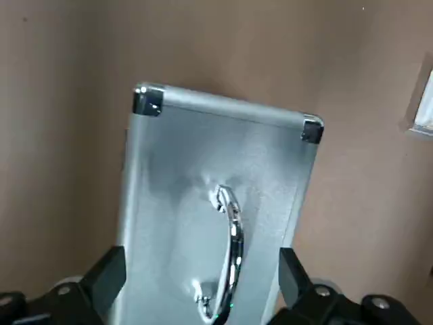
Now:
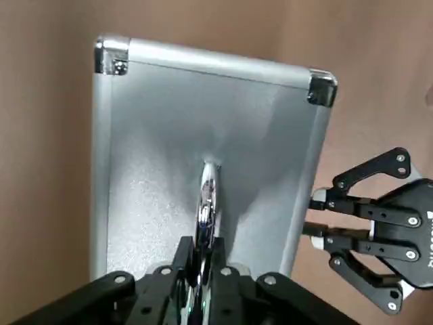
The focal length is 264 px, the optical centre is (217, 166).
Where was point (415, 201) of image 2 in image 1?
moved
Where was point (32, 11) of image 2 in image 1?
[55, 40]
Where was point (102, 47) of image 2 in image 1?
[140, 92]
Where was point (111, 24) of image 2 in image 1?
[126, 53]
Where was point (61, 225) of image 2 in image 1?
[68, 234]
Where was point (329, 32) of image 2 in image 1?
[318, 66]
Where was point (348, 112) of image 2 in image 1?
[333, 135]
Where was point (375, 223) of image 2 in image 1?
moved
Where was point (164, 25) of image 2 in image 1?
[173, 55]
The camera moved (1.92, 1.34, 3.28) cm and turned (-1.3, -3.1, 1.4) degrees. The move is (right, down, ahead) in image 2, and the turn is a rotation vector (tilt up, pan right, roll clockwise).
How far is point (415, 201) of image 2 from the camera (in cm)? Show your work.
Same point in image 1: it moved, so can't triangulate
Depth ≈ 18.8 cm
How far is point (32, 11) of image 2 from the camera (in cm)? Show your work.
Same point in image 1: (55, 40)
Lens distortion: small
Corrected for the turn = (55, 40) rotated by (1.3, 3.1, -1.4) degrees = (69, 40)
Shift in x = 69 - 32 = 37 px
Pixels from centre = 69 - 217 = -148 px
Depth = (focal length · move right - pixels from centre · move ahead) / shift = (264 · 1.92 - (-148) · 3.28) / 37 = (506.88 - (-485.44)) / 37 = 992.32 / 37 = 26.8 cm
